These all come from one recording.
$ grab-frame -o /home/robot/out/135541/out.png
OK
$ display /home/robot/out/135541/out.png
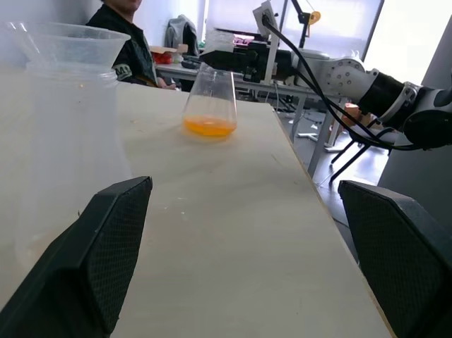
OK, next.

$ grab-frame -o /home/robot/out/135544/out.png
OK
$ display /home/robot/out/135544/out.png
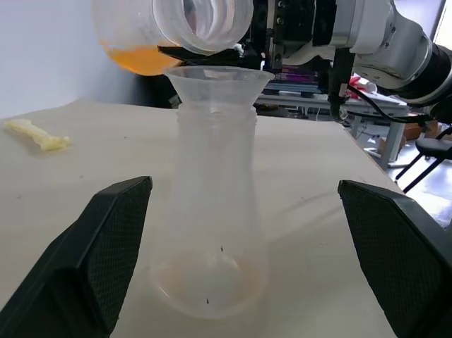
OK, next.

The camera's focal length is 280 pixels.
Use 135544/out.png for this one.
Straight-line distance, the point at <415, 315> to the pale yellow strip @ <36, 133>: 581 mm.
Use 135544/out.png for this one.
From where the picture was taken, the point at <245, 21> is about 168 mm away.
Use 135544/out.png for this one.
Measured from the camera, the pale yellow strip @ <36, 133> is 492 mm away.
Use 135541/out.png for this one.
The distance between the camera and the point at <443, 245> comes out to 60 mm.
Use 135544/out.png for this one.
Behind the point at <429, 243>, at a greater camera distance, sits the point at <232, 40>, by 110 mm.
